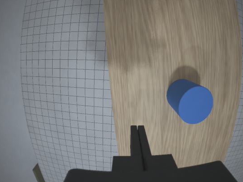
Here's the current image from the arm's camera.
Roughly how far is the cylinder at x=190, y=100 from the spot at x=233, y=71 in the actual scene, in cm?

Straight line: 15.9 cm.

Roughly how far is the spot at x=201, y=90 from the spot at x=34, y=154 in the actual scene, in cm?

Straight line: 185.4 cm.

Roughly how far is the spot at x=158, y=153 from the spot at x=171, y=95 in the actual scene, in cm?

Straight line: 14.3 cm.

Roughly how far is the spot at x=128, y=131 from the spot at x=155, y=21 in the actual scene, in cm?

Straight line: 20.9 cm.

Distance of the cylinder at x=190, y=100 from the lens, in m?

About 0.179 m from the camera.

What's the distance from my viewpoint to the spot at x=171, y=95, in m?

It's roughly 0.217 m from the lens.

